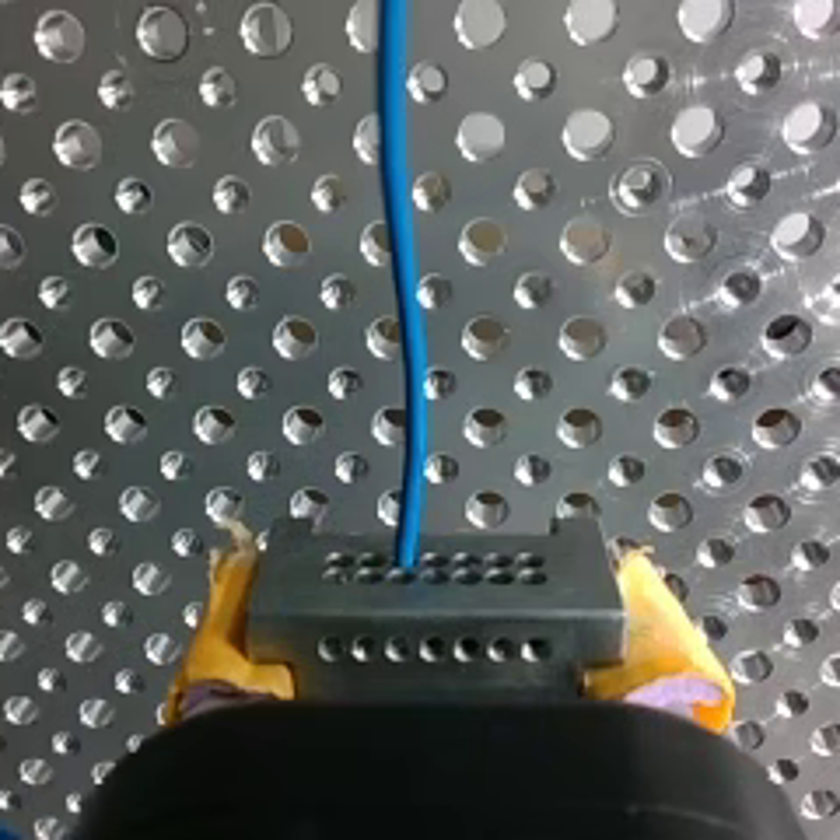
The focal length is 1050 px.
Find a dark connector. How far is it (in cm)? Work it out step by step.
Position in the image: (435, 586)
Edge pixels: (250, 610), (621, 610)
Size in the image = 621 - 250 = 371 px
Real size ~ 4.0 cm
Distance from the camera = focal length * real size / size in the image = 1050 * 4.0 / 371 = 11.3 cm
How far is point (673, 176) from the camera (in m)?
0.201
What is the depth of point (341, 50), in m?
0.198
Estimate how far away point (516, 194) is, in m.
0.206
